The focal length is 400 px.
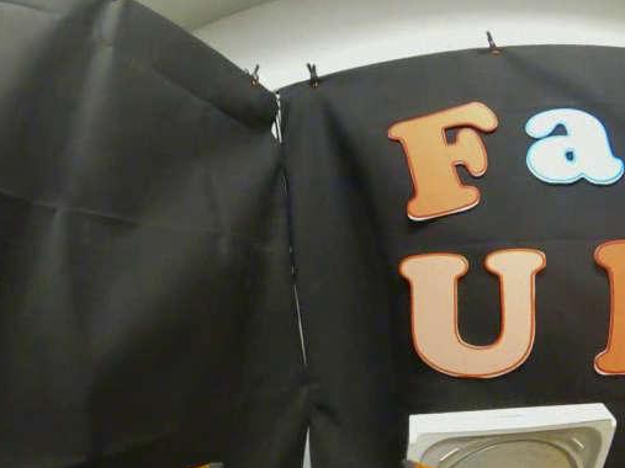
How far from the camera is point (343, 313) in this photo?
98.8cm

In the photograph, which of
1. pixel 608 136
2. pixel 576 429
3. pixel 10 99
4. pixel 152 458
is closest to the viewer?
pixel 576 429

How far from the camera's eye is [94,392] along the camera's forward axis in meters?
0.44

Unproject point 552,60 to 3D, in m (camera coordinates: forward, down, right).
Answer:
(0.852, -0.590, 0.649)

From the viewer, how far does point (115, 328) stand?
0.51 metres

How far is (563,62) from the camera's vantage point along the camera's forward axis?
833mm

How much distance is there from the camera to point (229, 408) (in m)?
0.70

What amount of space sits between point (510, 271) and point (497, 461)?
55.5cm

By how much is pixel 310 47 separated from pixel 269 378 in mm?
1240

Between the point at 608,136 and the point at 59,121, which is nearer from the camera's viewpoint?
the point at 59,121

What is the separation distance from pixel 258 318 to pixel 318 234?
325 millimetres

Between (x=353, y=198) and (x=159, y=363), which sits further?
(x=353, y=198)

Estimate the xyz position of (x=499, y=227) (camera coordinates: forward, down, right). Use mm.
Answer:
(825, -33, 421)

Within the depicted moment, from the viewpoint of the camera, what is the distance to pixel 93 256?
0.52m

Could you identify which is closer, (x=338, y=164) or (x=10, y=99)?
(x=10, y=99)

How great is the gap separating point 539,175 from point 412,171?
12.60 inches

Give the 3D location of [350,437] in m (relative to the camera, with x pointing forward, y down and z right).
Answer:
(0.909, 0.607, 0.105)

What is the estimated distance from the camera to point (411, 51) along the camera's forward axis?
3.597 feet

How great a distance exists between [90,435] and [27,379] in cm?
13.2

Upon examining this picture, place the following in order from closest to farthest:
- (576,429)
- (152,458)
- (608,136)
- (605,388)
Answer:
(576,429) → (152,458) → (605,388) → (608,136)

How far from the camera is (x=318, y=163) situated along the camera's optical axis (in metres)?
1.14

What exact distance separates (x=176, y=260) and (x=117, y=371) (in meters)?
0.25

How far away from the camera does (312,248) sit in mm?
1065
